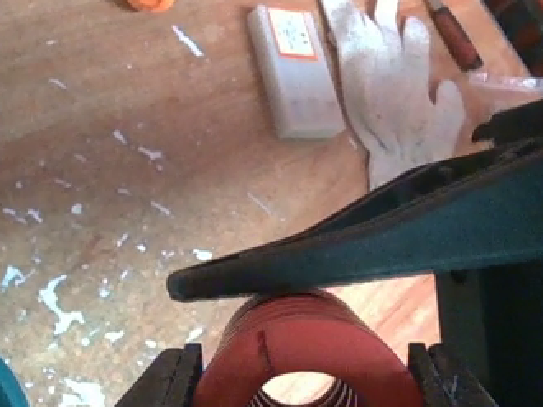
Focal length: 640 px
In terms of distance to the camera, which is greater: point column 9, row 379 or point column 326, row 154?
point column 326, row 154
Give me the depth of point column 94, row 239. Measure in inches. Leave out the unit.
13.4
What depth does the camera see point column 122, row 341 at? Measure in inches. Leave out the unit.
13.0
whats closer to the camera point column 104, row 277 or point column 379, row 353
point column 379, row 353
In this photo, does point column 51, row 10 lie less than 6 inches from the point the shot was taken from? True or false?
false
Let me check the distance from point column 379, row 353 to point column 104, row 277. Measure in inches. Leave out the unit.
10.8
